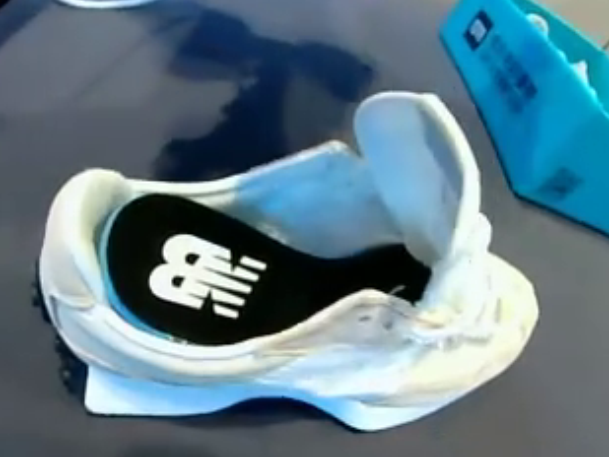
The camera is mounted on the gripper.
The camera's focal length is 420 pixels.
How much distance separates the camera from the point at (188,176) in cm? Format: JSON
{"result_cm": 29.3}
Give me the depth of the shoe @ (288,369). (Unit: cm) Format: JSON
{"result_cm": 14.9}
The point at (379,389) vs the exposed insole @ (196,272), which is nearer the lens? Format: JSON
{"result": "exposed insole @ (196,272)"}
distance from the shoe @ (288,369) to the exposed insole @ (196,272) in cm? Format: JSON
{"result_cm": 5.2}
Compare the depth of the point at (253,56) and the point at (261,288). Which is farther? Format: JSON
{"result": "point at (253,56)"}
